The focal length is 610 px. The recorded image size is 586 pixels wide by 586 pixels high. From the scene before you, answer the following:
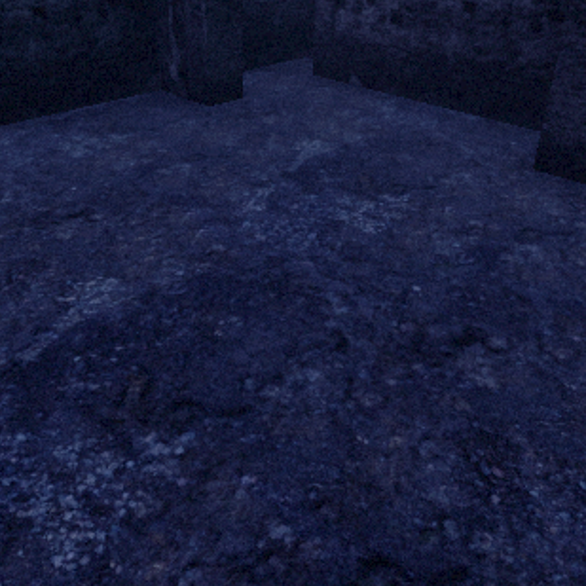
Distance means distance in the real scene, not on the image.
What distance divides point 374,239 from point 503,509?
8.05 ft

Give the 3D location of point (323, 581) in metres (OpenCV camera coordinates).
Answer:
(0.11, 1.14, 2.56)

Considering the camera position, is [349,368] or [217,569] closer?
[217,569]

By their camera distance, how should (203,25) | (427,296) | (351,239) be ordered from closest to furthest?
(427,296) → (351,239) → (203,25)

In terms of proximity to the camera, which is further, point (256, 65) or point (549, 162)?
point (256, 65)

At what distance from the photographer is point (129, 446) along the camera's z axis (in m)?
3.06

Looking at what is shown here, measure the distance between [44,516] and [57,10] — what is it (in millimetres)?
6323

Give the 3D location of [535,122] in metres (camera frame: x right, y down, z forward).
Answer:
(2.78, -2.00, 7.09)

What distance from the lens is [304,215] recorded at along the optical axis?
5211 millimetres

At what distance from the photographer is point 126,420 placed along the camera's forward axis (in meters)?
3.21

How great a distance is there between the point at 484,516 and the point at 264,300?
190 centimetres

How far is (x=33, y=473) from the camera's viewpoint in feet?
9.53

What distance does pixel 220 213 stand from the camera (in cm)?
520

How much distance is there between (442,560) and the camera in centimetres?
266

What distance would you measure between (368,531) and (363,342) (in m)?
1.29

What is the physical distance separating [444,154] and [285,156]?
1.69 m

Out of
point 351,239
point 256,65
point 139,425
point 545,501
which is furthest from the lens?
point 256,65

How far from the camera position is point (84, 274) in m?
4.35

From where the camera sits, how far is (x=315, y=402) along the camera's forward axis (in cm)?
337

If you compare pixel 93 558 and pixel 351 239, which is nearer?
pixel 93 558

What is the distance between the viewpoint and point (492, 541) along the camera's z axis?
9.00ft

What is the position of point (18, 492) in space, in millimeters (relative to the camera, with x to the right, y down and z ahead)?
(-1281, 911, 2816)

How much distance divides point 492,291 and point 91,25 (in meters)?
5.96
